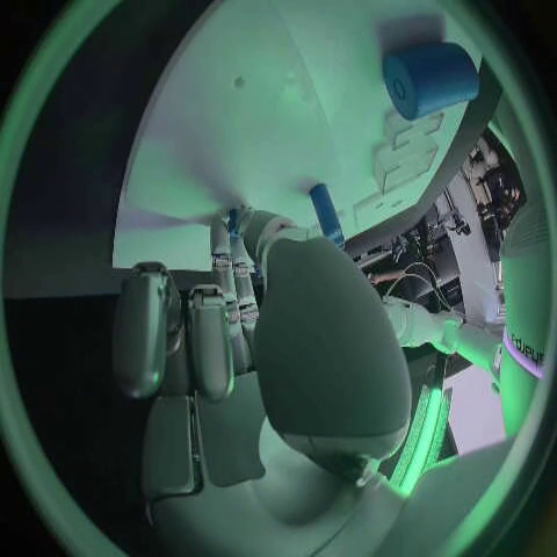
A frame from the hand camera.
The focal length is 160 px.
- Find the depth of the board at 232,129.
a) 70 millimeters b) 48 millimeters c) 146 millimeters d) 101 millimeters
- a
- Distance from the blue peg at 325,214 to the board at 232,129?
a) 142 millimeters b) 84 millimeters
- b
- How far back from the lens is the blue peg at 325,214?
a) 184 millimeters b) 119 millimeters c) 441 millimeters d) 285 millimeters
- b
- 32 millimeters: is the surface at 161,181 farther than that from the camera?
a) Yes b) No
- a
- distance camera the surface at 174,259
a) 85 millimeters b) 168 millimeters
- b
